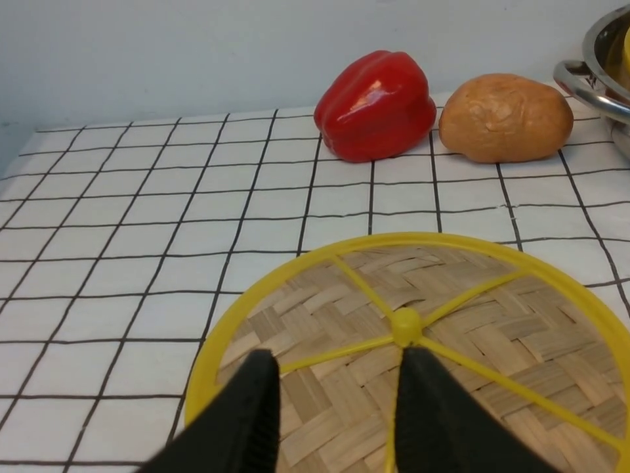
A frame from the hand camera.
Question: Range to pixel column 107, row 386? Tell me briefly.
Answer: About 12.5in from the camera.

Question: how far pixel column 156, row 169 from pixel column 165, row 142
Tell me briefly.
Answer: Just about 1.9in.

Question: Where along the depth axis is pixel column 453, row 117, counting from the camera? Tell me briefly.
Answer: The camera is 17.1in from pixel column 453, row 117.

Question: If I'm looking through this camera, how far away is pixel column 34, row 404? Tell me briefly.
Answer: Estimated at 12.3in.

